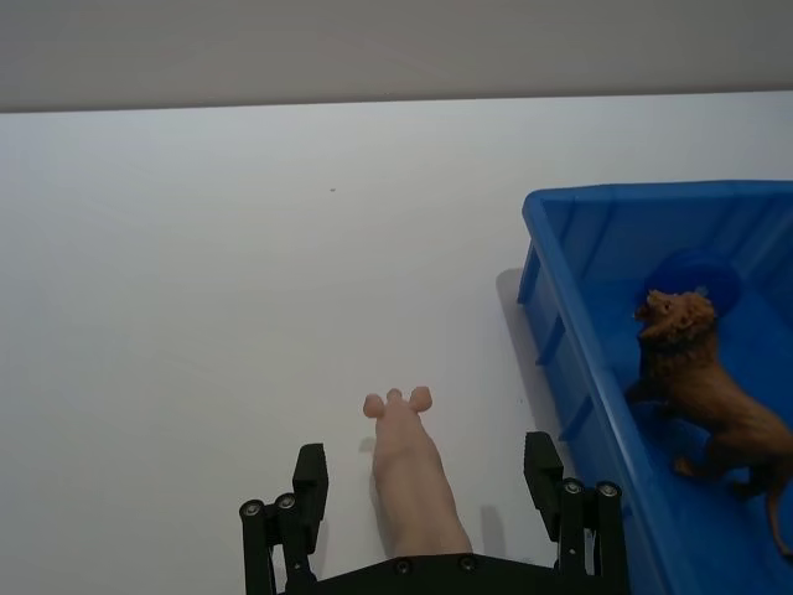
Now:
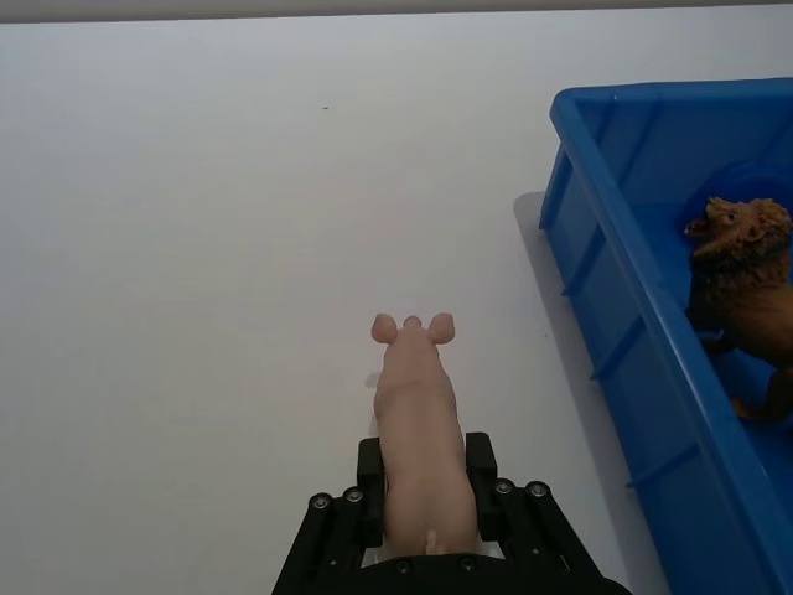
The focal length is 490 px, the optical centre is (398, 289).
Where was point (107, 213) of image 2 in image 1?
[140, 288]
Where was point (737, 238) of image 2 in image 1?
[672, 325]
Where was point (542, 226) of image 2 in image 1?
[520, 301]
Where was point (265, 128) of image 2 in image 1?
[278, 209]
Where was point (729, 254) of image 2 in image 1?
[665, 338]
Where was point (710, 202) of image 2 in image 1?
[649, 294]
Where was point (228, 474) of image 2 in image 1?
hidden
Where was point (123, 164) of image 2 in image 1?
[153, 242]
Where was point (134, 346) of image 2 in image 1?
[164, 409]
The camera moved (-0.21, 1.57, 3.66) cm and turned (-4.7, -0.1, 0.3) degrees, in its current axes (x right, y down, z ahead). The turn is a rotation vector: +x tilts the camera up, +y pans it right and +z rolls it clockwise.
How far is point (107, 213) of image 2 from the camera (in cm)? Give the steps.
Same point in image 1: (140, 288)
Lens distortion: small
With the camera's turn undone = (140, 288) rotated by (4.7, 0.1, -0.3) degrees = (140, 249)
Shift in y = 249 - 213 = 36 px
Pixels from centre = 249 - 289 = -40 px
Depth = (focal length × move down - pixels from centre × move ahead) / shift = (490 × 1.57 - (-40) × 3.66) / 36 = (769.3 - (-146.4)) / 36 = 915.7 / 36 = 25.4 cm
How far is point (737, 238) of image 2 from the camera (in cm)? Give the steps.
Same point in image 1: (672, 325)
Lens distortion: small
With the camera's turn undone = (672, 325) rotated by (4.7, 0.1, -0.3) degrees = (673, 283)
Shift in x = 673 - 737 = -64 px
Pixels from centre = 673 - 398 = 275 px
Depth = (focal length × move right - pixels from centre × move ahead) / shift = (490 × (-0.21) - 275 × 3.66) / (-64) = (-102.9 - 1006.5) / (-64) = -1109.4 / (-64) = 17.3 cm
